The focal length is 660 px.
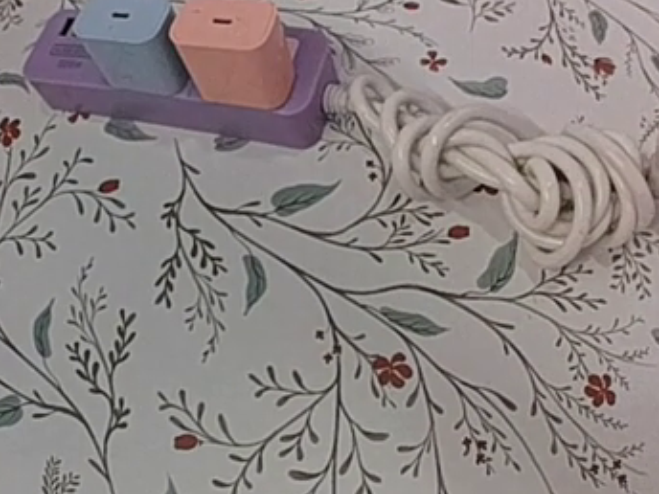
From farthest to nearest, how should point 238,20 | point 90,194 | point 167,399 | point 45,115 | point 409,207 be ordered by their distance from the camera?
point 45,115
point 90,194
point 409,207
point 167,399
point 238,20

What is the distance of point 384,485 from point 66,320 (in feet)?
0.536

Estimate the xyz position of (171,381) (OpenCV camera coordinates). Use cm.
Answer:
(-6.8, 5.8, 27.2)

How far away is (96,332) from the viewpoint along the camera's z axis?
0.284 metres

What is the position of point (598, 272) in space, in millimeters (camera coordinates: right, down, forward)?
(117, 9, 269)

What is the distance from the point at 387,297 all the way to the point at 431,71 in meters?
0.117

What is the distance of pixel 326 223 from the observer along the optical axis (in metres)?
0.291

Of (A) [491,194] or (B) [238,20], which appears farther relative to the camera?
(A) [491,194]

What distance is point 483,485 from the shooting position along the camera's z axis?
243 millimetres

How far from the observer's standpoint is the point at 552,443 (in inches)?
9.70

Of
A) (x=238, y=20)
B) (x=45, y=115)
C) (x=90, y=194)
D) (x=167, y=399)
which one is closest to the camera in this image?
(x=238, y=20)

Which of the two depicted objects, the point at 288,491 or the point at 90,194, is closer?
the point at 288,491

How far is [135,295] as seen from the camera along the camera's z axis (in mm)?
289

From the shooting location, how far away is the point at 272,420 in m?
0.262

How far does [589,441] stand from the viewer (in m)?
0.244

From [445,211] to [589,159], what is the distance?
2.74 inches

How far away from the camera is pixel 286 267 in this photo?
0.285 meters

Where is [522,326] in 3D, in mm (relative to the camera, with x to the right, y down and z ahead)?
(81, 32, 265)

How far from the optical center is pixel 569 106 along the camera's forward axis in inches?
11.78

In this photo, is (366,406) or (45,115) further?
(45,115)

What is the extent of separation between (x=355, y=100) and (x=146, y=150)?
0.108 metres

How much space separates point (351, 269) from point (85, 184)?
14.2 centimetres

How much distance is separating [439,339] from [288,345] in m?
0.063
